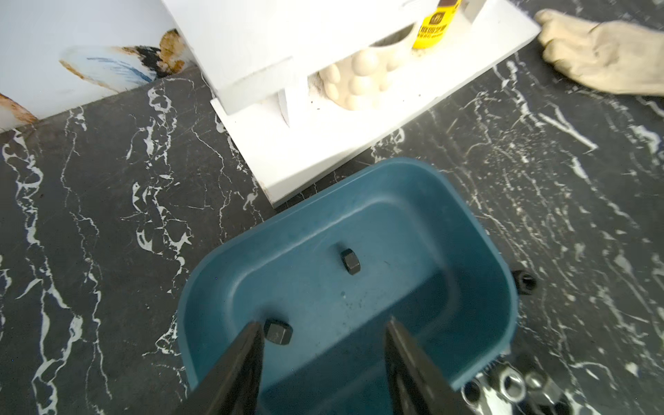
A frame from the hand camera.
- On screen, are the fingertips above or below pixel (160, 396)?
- Above
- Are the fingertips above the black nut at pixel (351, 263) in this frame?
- No
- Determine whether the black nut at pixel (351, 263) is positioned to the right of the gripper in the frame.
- Yes
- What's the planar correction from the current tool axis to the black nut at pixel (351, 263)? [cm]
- Right by 2.5 cm / down by 6.4 cm
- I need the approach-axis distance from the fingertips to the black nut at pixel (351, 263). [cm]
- 11.4 cm
